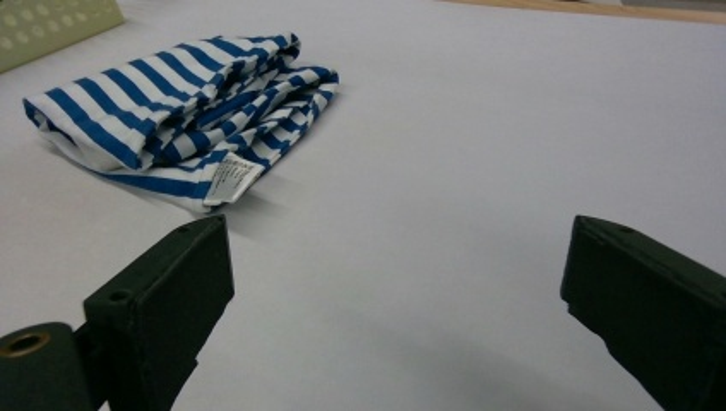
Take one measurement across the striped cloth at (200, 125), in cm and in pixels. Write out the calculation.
Actual size ≈ 17.3 cm
Edge pixels: (85, 166), (335, 78)
Apparent size = sqrt((335 - 85)^2 + (166 - 78)^2) = 265 px
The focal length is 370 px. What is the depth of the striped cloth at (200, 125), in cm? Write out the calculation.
Depth = focal length * actual size / apparent size = 370 * 17.3 / 265 = 24.2 cm
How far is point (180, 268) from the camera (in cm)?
7.0
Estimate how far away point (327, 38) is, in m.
0.345
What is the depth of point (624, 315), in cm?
7.5
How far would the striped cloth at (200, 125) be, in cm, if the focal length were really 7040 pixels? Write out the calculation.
Depth = focal length * actual size / apparent size = 7040 * 17.3 / 265 = 459.6 cm
